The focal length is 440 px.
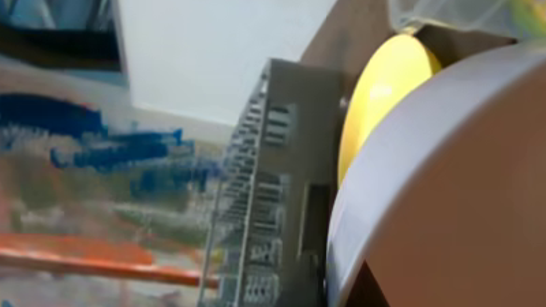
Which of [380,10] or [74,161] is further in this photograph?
[74,161]

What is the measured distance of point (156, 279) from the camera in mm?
1168

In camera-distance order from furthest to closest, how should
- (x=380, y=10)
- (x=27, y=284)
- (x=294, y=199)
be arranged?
1. (x=27, y=284)
2. (x=294, y=199)
3. (x=380, y=10)

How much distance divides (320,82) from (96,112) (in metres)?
0.838

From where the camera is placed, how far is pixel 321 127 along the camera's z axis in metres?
0.577

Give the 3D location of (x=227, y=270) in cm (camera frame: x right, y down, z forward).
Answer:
(-9.2, 24.5, 96.3)

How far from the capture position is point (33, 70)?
123.3cm

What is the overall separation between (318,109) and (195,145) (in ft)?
2.454

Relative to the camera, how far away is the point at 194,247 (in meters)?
1.209

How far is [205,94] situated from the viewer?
3.726 feet

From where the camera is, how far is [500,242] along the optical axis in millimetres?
128

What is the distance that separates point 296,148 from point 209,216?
722 mm

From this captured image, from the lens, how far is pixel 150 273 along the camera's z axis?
3.839 feet

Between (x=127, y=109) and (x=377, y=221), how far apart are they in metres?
1.264

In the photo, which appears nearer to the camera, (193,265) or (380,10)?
(380,10)

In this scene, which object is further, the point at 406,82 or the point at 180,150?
the point at 180,150

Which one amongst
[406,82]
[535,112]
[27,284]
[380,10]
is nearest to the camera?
[535,112]

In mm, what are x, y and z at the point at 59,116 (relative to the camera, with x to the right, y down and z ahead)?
(-553, -99, 1219)

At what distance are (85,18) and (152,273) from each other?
0.642m

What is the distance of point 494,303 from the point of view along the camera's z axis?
0.131 meters

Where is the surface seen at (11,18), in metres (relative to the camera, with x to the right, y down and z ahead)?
(-0.639, -0.335, 1.144)

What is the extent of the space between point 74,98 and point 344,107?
3.020ft

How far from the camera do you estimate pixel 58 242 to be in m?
1.145
